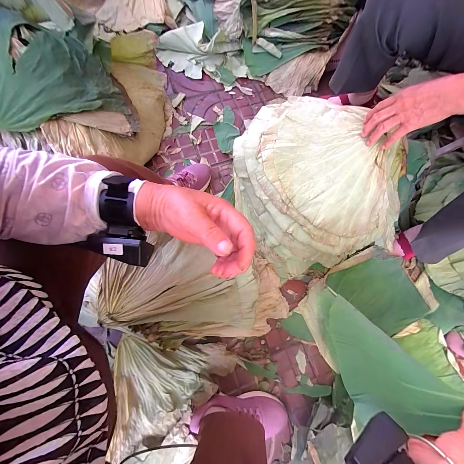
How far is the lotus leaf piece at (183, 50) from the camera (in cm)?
89.6
